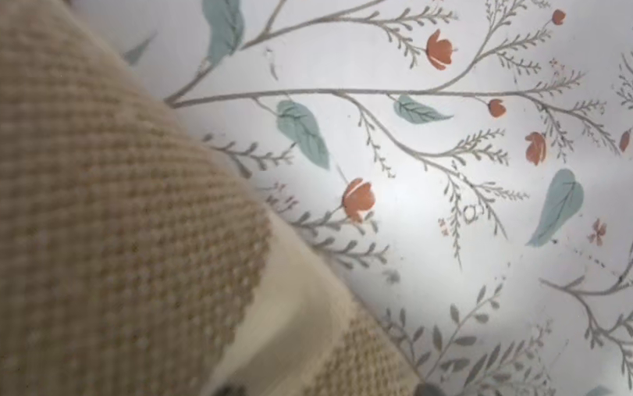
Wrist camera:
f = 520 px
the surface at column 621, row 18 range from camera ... 19 cm
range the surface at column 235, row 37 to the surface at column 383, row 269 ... 8 cm
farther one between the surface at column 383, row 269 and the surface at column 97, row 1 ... the surface at column 383, row 269
